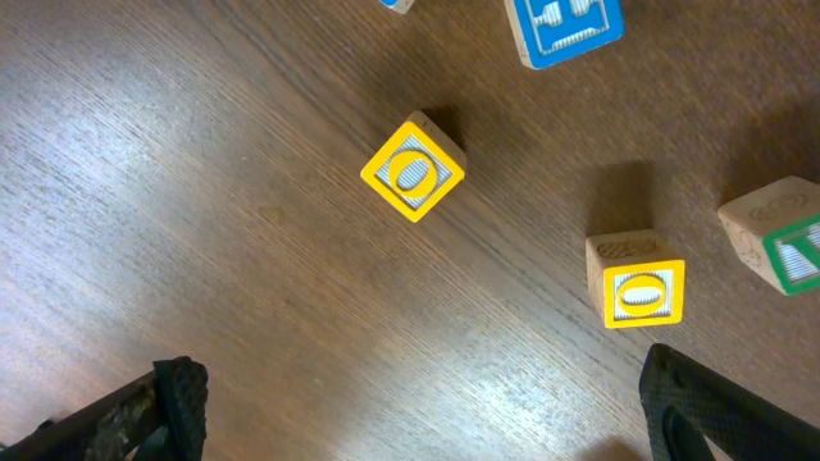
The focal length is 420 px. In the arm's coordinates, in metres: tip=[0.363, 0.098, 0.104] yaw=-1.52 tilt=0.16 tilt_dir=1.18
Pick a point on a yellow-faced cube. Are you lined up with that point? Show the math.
Yellow-faced cube: pixel (414, 170)
Where the gripper would land: (442, 213)
Error right in the image ≈ -0.010 m
Error up in the image ≈ 0.028 m
Image right, in the arm's axes = (cos(yaw), sin(yaw)) = (cos(-1.52), sin(-1.52)) = (0.051, -0.999)
Image up, in the arm's axes = (-sin(yaw), cos(yaw)) = (0.999, 0.051)
Move = error right * image right + error up * image up = -0.010 * (0.051, -0.999) + 0.028 * (0.999, 0.051) = (0.027, 0.011) m
New position = tip + move = (0.363, 0.098) + (0.027, 0.011) = (0.390, 0.109) m
Length of the move = sqrt(0.027^2 + 0.011^2) = 0.029 m
Lined up (within 0.02 m)? 0.029 >= 0.02, so no
